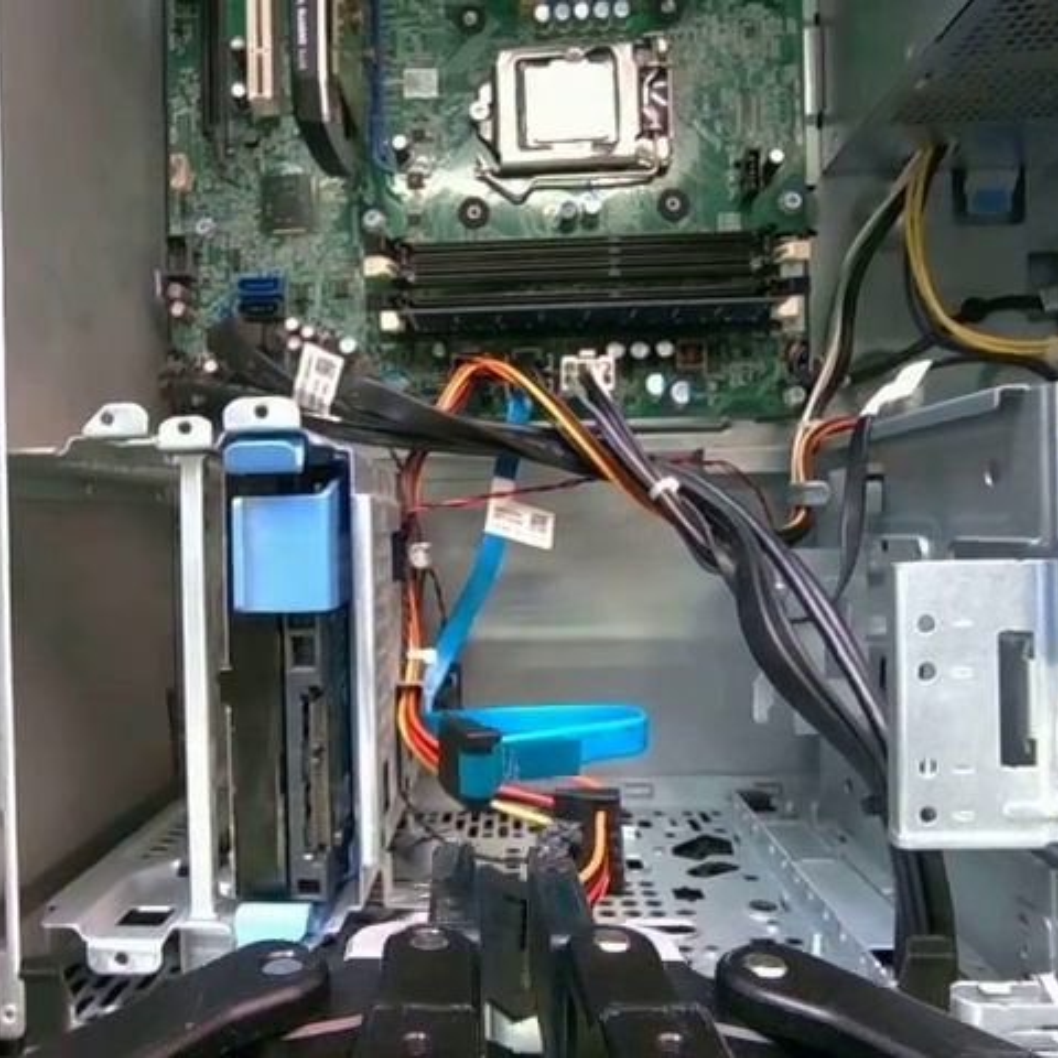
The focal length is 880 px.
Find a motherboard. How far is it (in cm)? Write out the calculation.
Location: (560, 188)
Opposite edges: (170, 211), (807, 211)
Span in pixels = 807 - 170 = 637 px
Physical span: about 24.3 cm
Depth = focal length * physical span / span in pixels = 880 * 24.3 / 637 = 33.6 cm
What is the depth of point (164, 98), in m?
0.346
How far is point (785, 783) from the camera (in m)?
0.342
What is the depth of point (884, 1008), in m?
0.093
